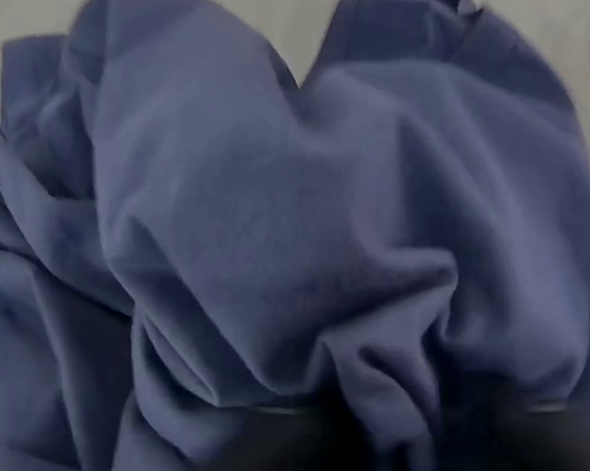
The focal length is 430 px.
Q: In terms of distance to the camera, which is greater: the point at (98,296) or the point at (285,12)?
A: The point at (285,12) is the farther one.
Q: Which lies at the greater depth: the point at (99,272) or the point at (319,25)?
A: The point at (319,25) is deeper.
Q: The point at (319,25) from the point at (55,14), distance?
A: The distance is about 186 mm.
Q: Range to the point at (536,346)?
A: It's about 96 mm away.
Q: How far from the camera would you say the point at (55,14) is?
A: Roughly 247 mm from the viewpoint.
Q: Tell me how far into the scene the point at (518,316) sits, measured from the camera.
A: I'd say 97 mm.
